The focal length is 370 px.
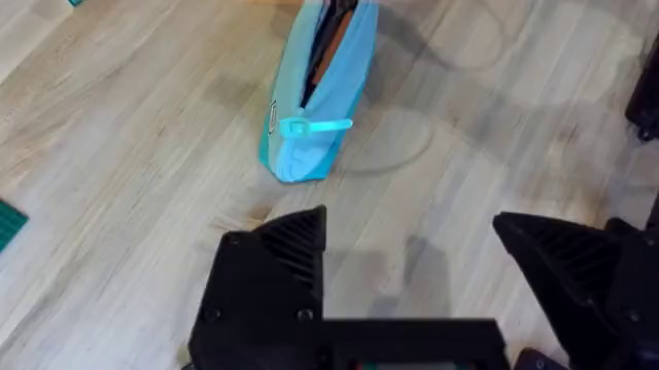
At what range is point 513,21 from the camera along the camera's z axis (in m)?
0.47

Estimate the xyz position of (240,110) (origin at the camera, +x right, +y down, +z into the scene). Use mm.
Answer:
(-95, -87, 414)

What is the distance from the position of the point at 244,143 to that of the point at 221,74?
8.7cm

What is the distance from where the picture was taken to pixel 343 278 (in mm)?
379

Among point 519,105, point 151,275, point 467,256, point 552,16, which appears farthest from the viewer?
point 552,16

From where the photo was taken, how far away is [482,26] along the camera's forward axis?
468 mm

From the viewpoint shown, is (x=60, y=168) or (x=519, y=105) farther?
(x=519, y=105)

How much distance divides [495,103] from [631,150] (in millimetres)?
169

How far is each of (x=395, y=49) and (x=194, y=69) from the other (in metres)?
0.24

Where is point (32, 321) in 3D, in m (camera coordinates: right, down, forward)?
(-0.272, 0.123, 0.347)

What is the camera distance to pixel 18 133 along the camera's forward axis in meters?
0.39

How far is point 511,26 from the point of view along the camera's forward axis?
1.547 ft

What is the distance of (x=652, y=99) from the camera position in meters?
0.44

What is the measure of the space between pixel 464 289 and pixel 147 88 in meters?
0.40

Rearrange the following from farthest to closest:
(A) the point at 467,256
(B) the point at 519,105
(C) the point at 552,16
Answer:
(C) the point at 552,16, (B) the point at 519,105, (A) the point at 467,256

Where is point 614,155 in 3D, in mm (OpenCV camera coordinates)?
(336, -39, 438)

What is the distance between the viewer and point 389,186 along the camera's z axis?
407 mm

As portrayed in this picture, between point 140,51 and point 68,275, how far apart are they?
249mm

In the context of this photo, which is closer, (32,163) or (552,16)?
(32,163)

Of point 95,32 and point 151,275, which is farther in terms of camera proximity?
point 95,32

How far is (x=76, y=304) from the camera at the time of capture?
0.35 m

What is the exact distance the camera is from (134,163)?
39.1cm

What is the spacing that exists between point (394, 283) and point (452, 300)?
0.06 meters
